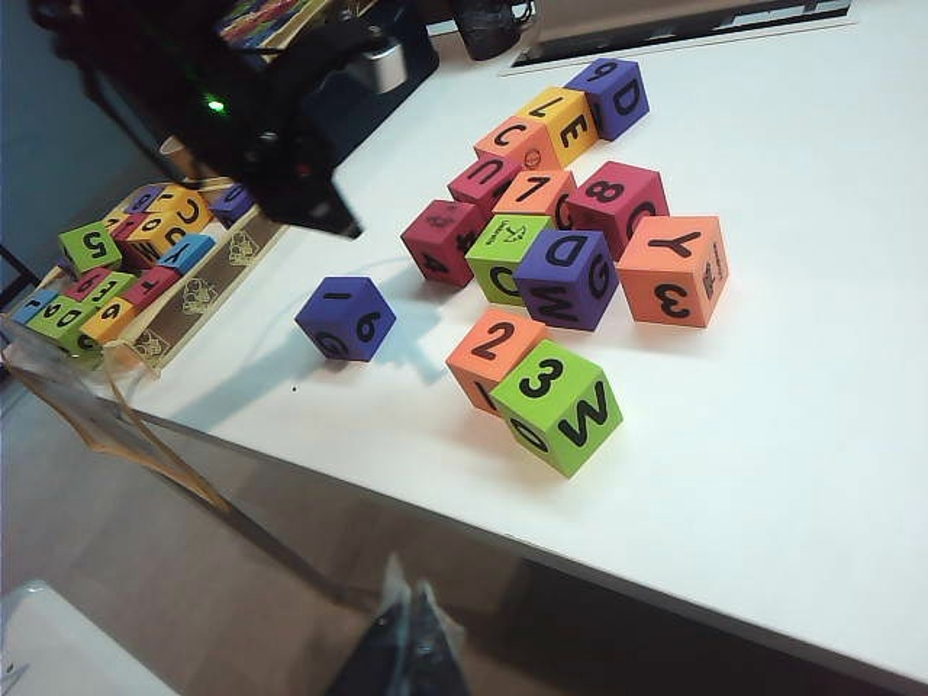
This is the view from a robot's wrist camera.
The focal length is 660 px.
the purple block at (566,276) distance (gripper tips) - 0.361 m
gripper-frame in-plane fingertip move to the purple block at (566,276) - Right 0.064 m, down 0.108 m
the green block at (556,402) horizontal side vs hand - Right
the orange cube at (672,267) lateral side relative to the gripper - Right
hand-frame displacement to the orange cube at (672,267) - Right 0.125 m, down 0.089 m, forward 0.311 m
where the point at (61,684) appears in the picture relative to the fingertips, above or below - Below
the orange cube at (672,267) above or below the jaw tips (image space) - Above
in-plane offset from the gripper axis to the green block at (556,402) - Right 0.051 m, down 0.139 m
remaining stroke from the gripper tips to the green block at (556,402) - 0.238 m
